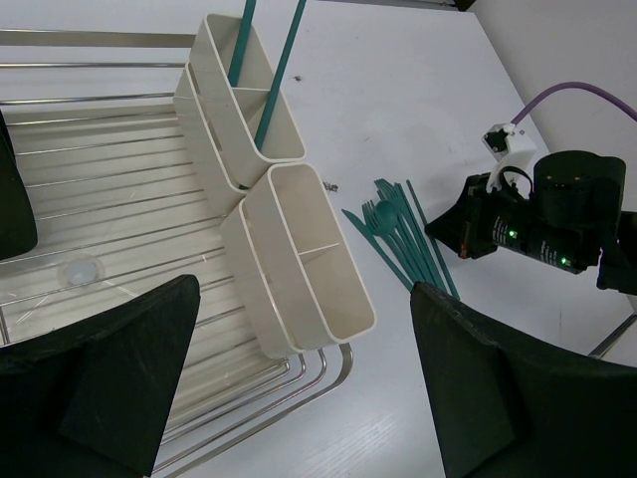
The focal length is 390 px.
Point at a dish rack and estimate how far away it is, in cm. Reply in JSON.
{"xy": [126, 223], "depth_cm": 37.2}
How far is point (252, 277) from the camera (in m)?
0.304
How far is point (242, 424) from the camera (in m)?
0.373
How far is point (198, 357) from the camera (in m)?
0.360
